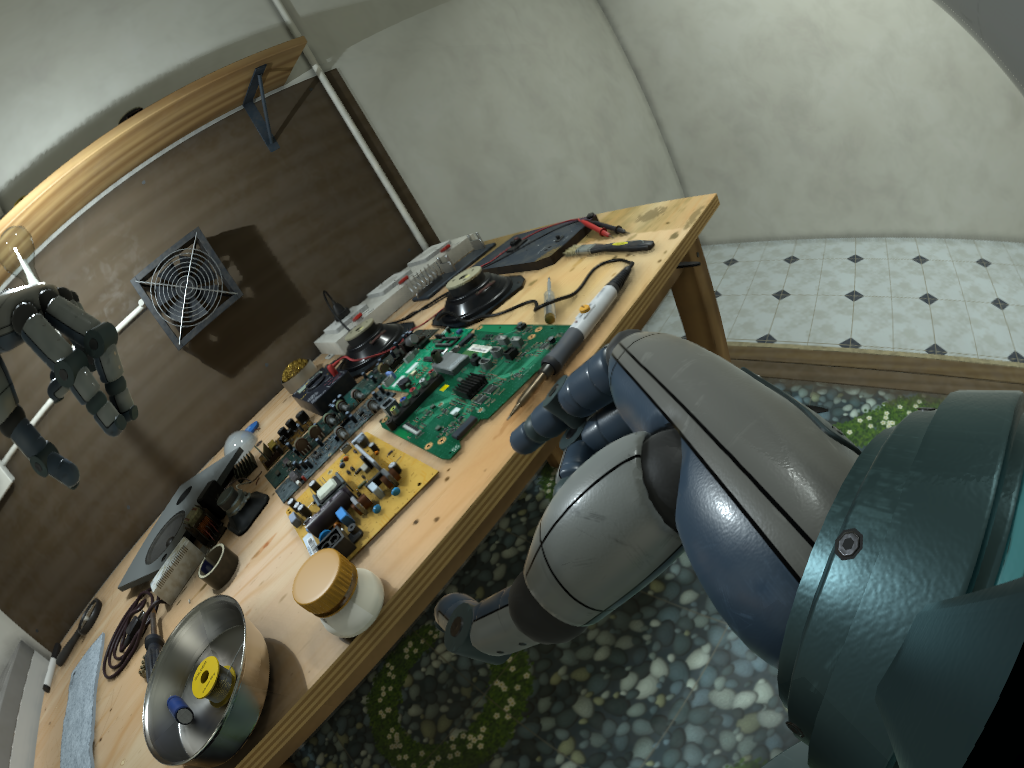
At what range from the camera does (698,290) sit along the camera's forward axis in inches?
22.93

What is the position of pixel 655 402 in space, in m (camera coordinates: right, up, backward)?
(0.031, -0.004, -0.091)

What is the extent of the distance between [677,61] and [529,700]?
7.562ft

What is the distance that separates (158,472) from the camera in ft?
2.092

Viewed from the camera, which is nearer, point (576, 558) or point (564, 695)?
point (576, 558)

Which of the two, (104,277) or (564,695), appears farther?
(564,695)

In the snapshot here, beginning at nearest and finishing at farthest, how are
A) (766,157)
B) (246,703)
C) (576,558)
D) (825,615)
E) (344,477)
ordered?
1. (825,615)
2. (576,558)
3. (246,703)
4. (344,477)
5. (766,157)

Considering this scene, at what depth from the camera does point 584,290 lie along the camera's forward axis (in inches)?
18.60

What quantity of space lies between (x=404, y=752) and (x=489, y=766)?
0.778 feet

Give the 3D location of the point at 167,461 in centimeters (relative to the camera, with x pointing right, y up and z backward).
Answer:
(-67.5, -15.2, -65.1)

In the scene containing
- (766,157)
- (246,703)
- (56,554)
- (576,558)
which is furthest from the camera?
(766,157)

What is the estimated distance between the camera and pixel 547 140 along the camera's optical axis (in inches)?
49.52

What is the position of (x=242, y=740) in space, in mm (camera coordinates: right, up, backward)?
(-170, -225, -168)

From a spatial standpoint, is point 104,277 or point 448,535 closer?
point 448,535

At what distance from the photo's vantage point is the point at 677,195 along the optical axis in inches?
73.23

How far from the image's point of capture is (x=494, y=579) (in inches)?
43.04

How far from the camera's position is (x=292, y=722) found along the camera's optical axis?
0.198 metres

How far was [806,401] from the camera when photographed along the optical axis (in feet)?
3.353

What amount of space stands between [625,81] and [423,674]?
7.523 feet

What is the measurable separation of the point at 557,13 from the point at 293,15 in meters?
1.056

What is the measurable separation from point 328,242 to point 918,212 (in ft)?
7.105

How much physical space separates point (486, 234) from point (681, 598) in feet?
3.380

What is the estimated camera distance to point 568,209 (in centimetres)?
134.6
